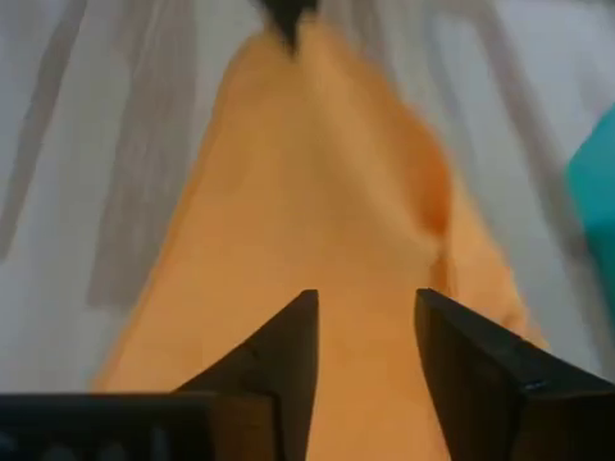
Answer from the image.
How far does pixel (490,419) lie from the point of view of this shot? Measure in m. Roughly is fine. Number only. 0.07
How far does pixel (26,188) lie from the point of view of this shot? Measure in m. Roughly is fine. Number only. 0.26
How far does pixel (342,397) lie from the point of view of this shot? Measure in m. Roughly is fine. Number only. 0.22
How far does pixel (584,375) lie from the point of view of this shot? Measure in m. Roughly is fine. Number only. 0.06
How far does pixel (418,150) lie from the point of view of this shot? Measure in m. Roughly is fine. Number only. 0.32
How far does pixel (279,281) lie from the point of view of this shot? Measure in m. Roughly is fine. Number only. 0.25
